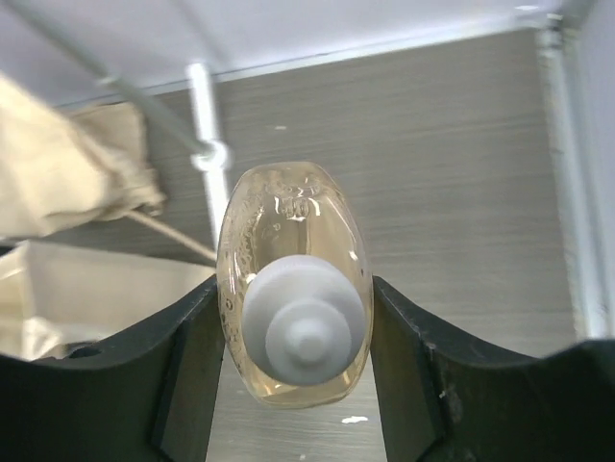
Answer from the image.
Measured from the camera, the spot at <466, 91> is 55.0 cm away.
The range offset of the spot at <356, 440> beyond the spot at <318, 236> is 38.4 cm.
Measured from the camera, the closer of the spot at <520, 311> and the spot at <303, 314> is the spot at <303, 314>.
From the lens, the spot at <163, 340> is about 8.3 cm away.
